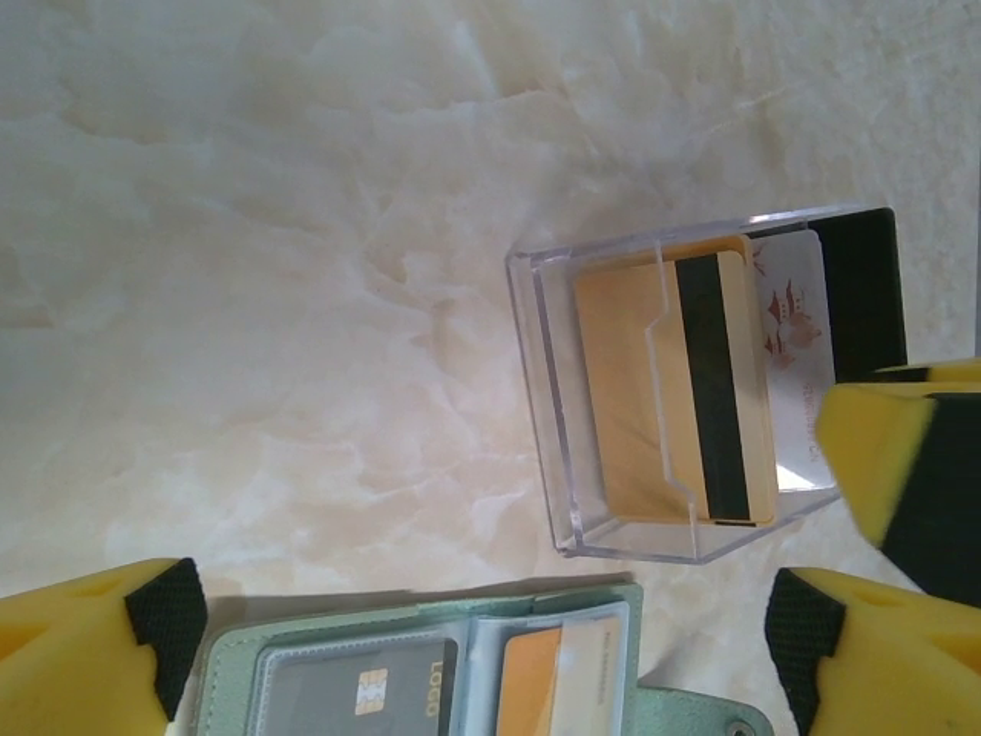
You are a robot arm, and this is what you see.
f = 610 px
Check: the orange card at pixel (535, 678) lies to the left of the end effector? no
Up or down from the gripper's aim in the wrist cam: how far to the orange card at pixel (535, 678) in cm? No need to be exact. Offset is 10 cm down.
How would you describe where the black card at pixel (356, 690) is, relative to the fingers, on all three gripper axes in cm? No need to be exact. The fingertips need to go 3 cm left, 7 cm down and 3 cm forward.
How far away along the pointing direction is the orange card at pixel (535, 678) from the gripper fingertips in cm? No need to be exact. Close to 6 cm.
